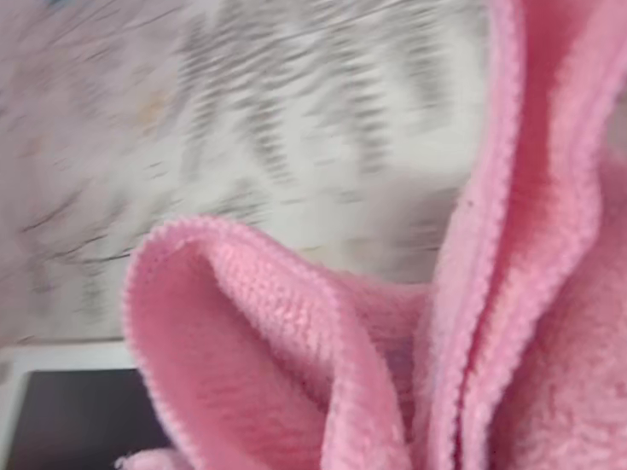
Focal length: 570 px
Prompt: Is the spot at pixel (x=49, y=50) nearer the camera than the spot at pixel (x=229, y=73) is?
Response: nope

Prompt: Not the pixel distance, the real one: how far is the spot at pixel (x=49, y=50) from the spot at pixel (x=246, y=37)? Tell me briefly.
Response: That's roughly 0.142 m.

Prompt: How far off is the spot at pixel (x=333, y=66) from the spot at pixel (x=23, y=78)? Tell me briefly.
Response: My estimate is 0.202 m.

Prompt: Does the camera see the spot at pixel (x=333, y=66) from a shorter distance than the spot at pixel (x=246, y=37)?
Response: yep

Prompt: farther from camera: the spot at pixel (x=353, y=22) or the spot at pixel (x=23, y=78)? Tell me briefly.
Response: That would be the spot at pixel (x=23, y=78).

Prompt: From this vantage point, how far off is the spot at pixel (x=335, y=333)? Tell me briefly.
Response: Somewhere near 0.100 m.

